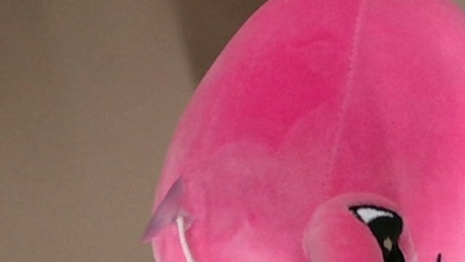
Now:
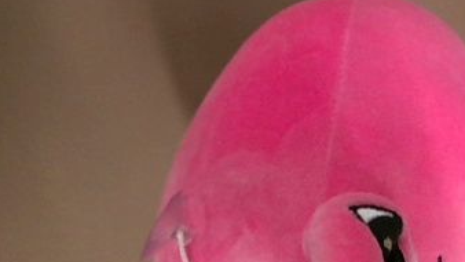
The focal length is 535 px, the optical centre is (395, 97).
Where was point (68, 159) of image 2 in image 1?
[76, 22]
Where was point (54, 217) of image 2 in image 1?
[58, 84]
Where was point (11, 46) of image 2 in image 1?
out of view
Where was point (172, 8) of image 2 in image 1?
out of view
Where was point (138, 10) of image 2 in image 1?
out of view
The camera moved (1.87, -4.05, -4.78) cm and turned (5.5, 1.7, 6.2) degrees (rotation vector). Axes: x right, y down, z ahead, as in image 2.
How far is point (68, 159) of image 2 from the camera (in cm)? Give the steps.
In image 1: (76, 22)
Lens distortion: small
With the camera's turn undone = (76, 22) rotated by (-5.5, -1.7, -6.2) degrees = (52, 109)
Shift in y = 109 − 159 = -50 px
Pixels from centre = 109 − 97 = 12 px
Depth = (focal length × move down − pixels from centre × move ahead) ÷ shift = (535 × (-4.05) − 12 × (-4.78)) ÷ (-50) = (-2166.75 − (-57.36)) ÷ (-50) = -2109.39 ÷ (-50) = 42.2 cm
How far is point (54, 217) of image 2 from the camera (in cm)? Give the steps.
In image 1: (58, 84)
Lens distortion: small
With the camera's turn undone = (58, 84) rotated by (-5.5, -1.7, -6.2) degrees = (37, 174)
Shift in y = 174 − 217 = -43 px
Pixels from centre = 174 − 97 = 77 px
Depth = (focal length × move down − pixels from centre × move ahead) ÷ shift = (535 × (-4.05) − 77 × (-4.78)) ÷ (-43) = (-2166.75 − (-368.06)) ÷ (-43) = -1798.69 ÷ (-43) = 41.8 cm
